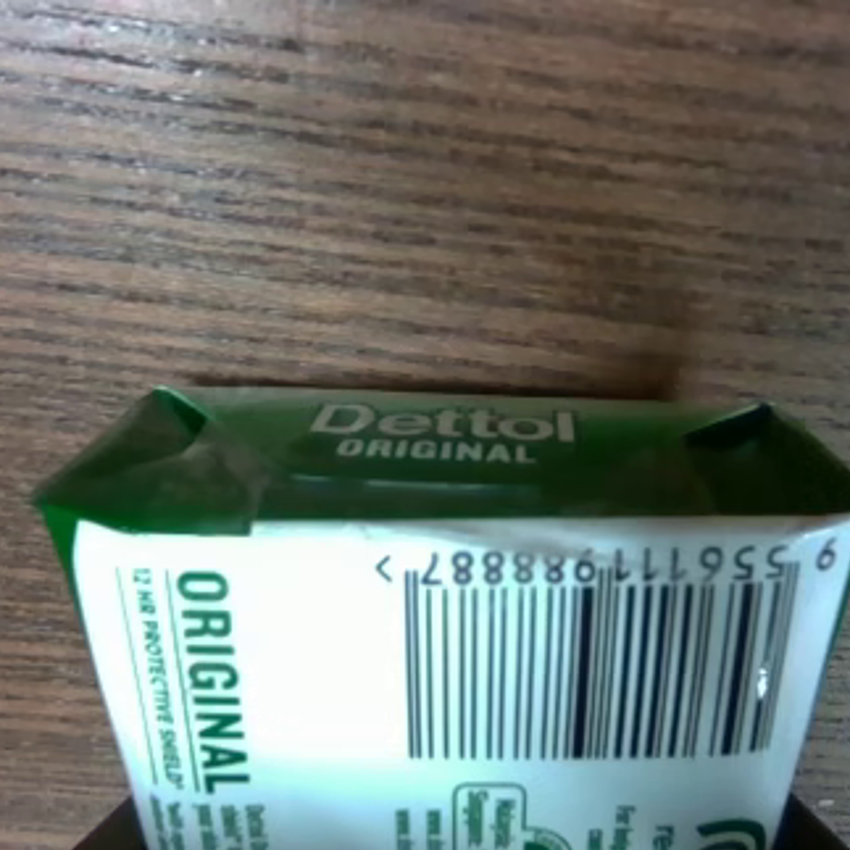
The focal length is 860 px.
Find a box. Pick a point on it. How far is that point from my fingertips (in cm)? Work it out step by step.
Where the fingertips would meet: at (461, 777), depth ≈ 9.5 cm
Box: at (464, 609), depth ≈ 5.2 cm
Ahead = object depth - fingertip depth = 5.2 - 9.5 = -4.3 cm
Right of the fingertips ≈ 0.1 cm
Down from the fingertips ≈ -2.5 cm
Total distance = √(ahead² + right² + down²) = √((-4.3)² + 0.1² + (-2.5)²) = 5.0 cm
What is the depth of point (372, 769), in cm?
5.8
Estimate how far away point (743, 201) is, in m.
0.073
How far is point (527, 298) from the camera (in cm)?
7.6
